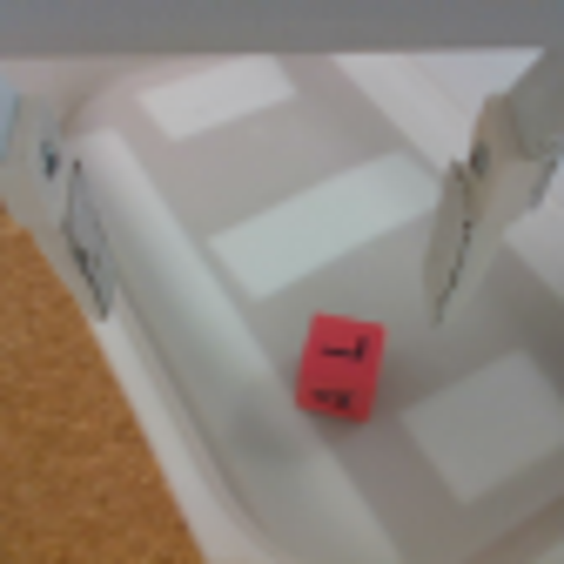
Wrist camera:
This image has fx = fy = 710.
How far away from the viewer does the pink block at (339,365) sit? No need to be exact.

12 in

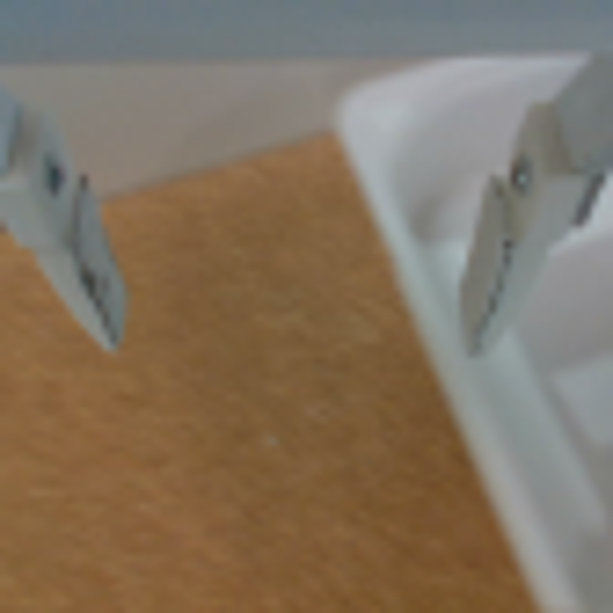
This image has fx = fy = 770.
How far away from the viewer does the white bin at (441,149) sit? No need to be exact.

19 in

